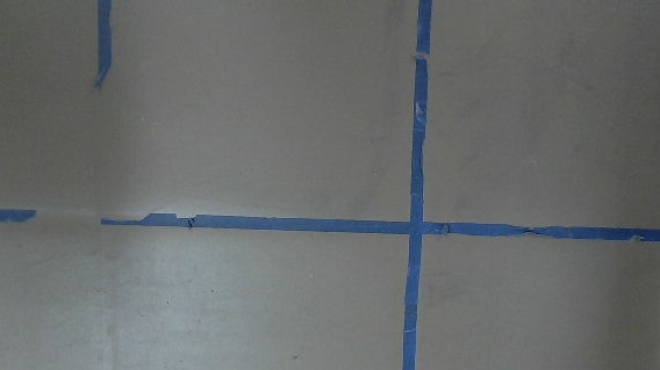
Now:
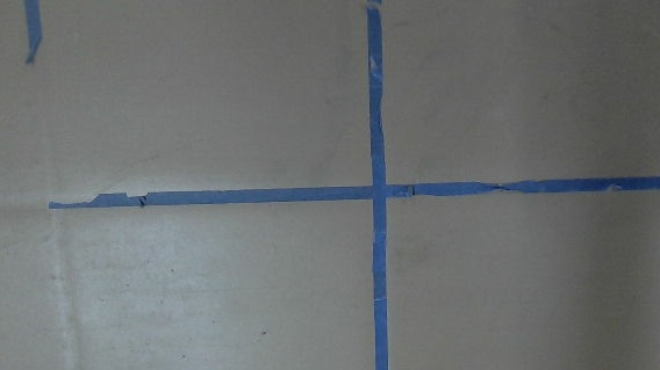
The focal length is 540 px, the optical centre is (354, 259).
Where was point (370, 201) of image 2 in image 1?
[406, 236]
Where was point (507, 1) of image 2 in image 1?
[545, 61]
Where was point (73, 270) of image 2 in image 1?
[117, 285]
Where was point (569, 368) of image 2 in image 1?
out of view
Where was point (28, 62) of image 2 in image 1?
[96, 86]
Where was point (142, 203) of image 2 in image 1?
[190, 224]
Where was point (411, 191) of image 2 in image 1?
[447, 229]
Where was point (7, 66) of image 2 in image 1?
[76, 89]
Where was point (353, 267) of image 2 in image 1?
[386, 298]
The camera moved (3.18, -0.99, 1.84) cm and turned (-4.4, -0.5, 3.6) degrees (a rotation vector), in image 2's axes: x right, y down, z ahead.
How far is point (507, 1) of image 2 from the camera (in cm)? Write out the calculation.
Match in image 1: (545, 61)
Lens distortion: small
Corrected for the turn = (545, 61) rotated by (4.4, 0.5, -3.6) degrees = (542, -1)
Parallax in x = 542 - 507 = 35 px
Pixels from centre = 542 - 354 = 188 px
Depth = (focal length · move right - pixels from centre · move ahead) / parallax = (540 · 3.18 - 188 · 1.84) / 35 = (1717.2 - 345.92) / 35 = 1371.28 / 35 = 39.2 cm
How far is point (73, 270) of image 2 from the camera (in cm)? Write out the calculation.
Match in image 1: (117, 285)
Lens distortion: small
Corrected for the turn = (117, 285) rotated by (4.4, 0.5, -3.6) degrees = (124, 258)
Parallax in x = 124 - 73 = 51 px
Pixels from centre = 124 - 354 = -230 px
Depth = (focal length · move right - pixels from centre · move ahead) / parallax = (540 · 3.18 - (-230) · 1.84) / 51 = (1717.2 - (-423.2)) / 51 = 2140.4 / 51 = 42.0 cm
